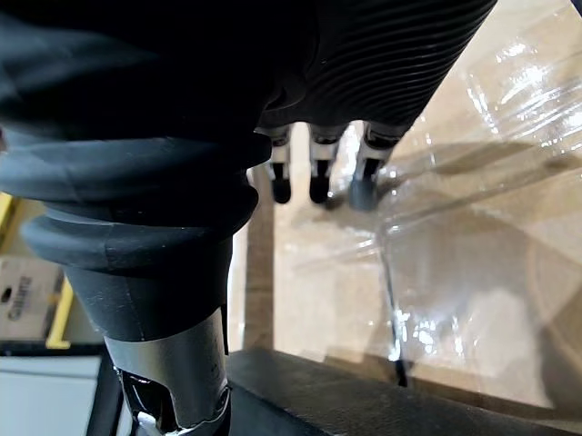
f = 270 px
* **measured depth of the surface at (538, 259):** 13 centimetres
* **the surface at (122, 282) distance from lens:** 5 centimetres
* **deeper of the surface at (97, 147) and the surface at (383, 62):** the surface at (383, 62)
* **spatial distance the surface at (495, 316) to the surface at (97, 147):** 18 centimetres
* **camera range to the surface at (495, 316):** 14 centimetres
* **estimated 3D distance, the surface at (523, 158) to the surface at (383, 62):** 13 centimetres
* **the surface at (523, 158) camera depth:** 15 centimetres
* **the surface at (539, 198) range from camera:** 14 centimetres
